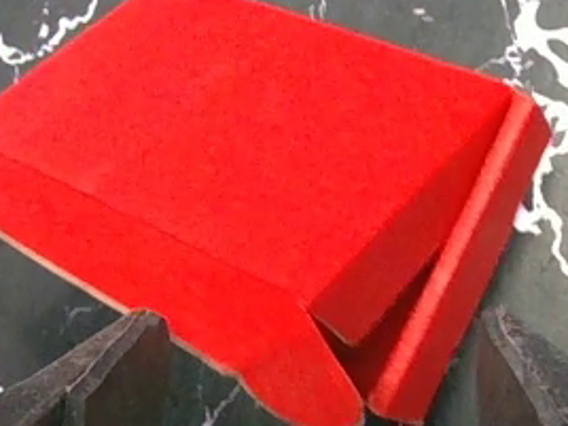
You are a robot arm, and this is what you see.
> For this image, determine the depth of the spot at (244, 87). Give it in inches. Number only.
8.9
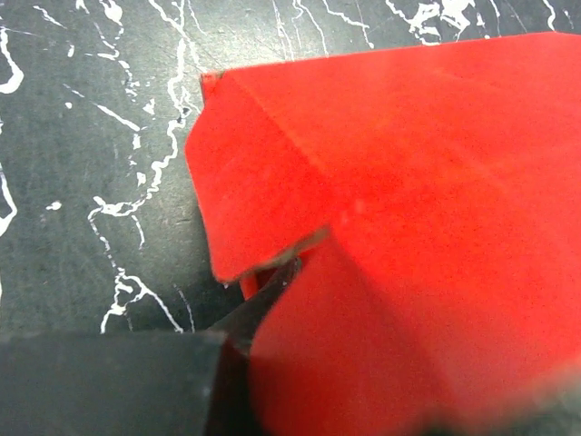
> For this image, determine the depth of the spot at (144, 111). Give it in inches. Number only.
6.3
